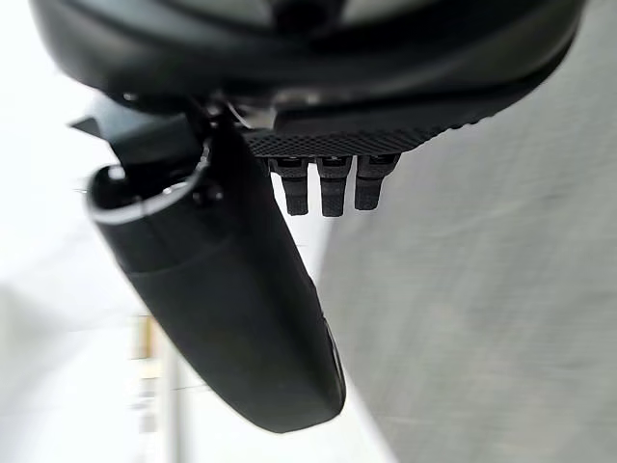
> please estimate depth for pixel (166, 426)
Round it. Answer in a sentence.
From where the picture was taken, pixel (166, 426) is about 87 centimetres away.
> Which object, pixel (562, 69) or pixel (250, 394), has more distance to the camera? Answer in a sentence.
Of pixel (562, 69) and pixel (250, 394), the camera is farther from pixel (562, 69).
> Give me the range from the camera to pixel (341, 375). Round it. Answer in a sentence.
In camera coordinates, pixel (341, 375) has a depth of 10 centimetres.
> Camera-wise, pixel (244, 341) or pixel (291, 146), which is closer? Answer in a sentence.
Depth-wise, of pixel (244, 341) and pixel (291, 146), the nearer is pixel (244, 341).
